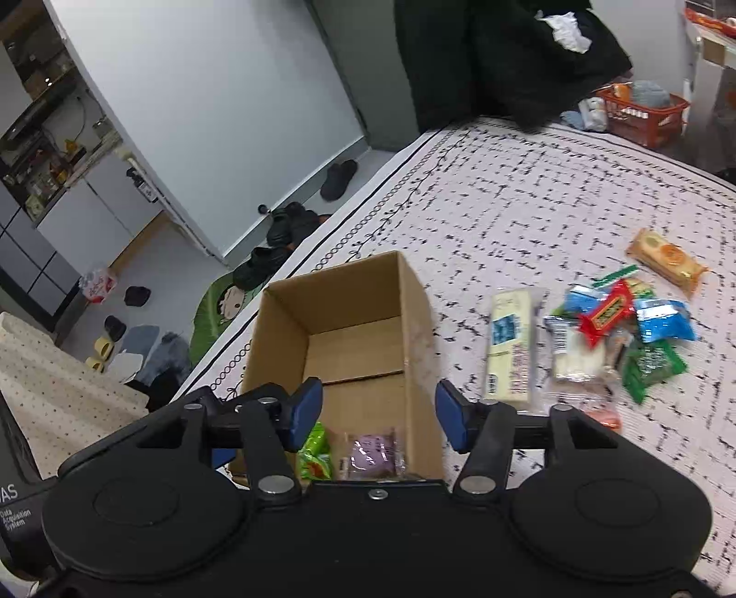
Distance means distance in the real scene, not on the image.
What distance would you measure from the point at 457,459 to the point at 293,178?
139.0 cm

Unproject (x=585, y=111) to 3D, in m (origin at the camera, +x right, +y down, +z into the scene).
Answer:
(0.371, -0.344, 0.460)

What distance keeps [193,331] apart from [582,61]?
1447 millimetres

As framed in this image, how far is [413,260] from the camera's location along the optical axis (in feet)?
1.356

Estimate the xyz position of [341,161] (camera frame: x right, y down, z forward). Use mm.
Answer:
(-171, -670, 1514)

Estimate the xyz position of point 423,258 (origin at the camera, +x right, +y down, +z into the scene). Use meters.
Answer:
(0.055, -0.055, 0.410)

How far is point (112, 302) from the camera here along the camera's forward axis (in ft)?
5.415

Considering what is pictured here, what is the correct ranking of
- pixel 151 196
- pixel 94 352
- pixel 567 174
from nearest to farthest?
pixel 567 174
pixel 151 196
pixel 94 352

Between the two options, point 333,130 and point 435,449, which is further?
point 333,130

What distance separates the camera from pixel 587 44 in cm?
41.2

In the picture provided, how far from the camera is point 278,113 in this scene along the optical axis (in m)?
1.205

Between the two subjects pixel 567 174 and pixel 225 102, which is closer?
pixel 567 174

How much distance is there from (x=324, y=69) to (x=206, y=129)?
0.589 meters

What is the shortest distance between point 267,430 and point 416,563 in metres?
0.050

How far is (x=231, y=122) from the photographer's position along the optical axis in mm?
1088

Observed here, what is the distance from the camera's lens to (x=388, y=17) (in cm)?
90.2

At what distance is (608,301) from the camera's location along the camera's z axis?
0.815ft

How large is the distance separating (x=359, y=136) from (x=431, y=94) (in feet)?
3.714

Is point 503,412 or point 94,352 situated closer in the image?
point 503,412

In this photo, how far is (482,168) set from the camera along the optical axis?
0.463 meters

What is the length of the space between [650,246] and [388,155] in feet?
4.587

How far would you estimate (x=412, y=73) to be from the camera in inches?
20.64

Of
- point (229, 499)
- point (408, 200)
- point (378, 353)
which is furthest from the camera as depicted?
point (408, 200)
